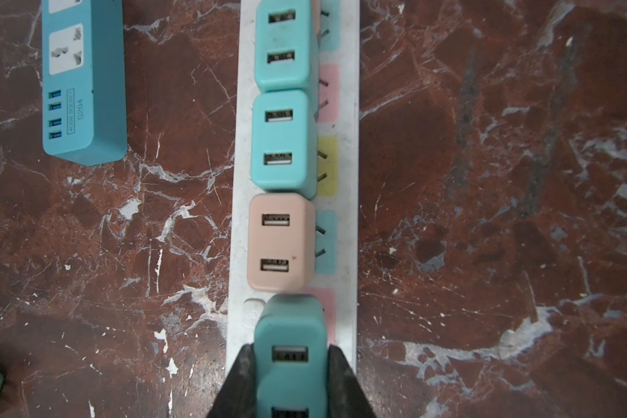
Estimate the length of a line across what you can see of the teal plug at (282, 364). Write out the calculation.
True size ~ 2.2 cm
Endpoints: (256, 364), (326, 364)
Apparent size = 326 - 256 = 70 px
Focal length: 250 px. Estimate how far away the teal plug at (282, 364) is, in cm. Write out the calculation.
Distance from the camera = focal length * true size / apparent size = 250 * 2.2 / 70 = 7.9 cm
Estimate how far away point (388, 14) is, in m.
0.179
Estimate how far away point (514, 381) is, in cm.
14.9
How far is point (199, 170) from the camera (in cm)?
20.2
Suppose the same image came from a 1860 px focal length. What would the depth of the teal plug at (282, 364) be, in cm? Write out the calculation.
Distance from the camera = focal length * true size / apparent size = 1860 * 2.2 / 70 = 58.5 cm
